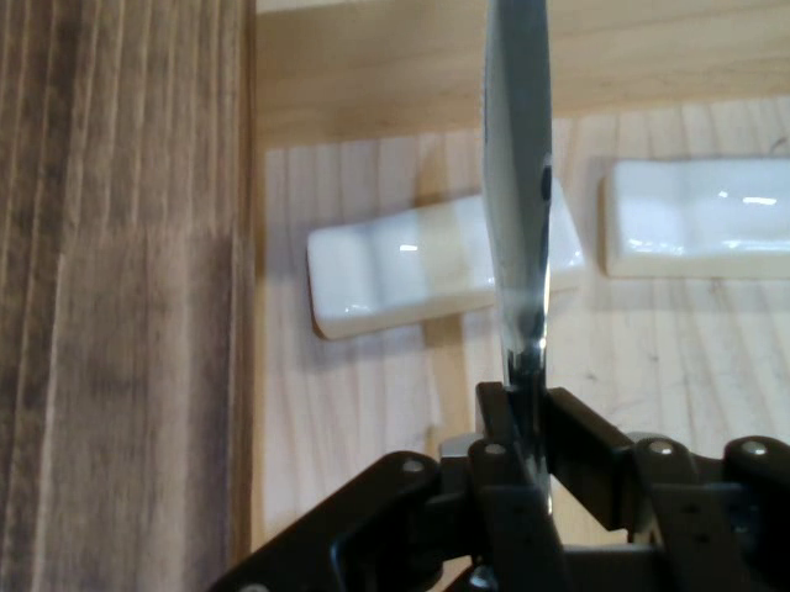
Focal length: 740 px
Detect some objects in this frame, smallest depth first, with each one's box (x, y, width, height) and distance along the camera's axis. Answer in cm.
1. white ceramic chopstick rest: [605, 158, 185, 121], 28.1 cm
2. light wooden tray: [252, 0, 538, 545], 28.3 cm
3. white ceramic chopstick rest: [307, 181, 277, 158], 28.8 cm

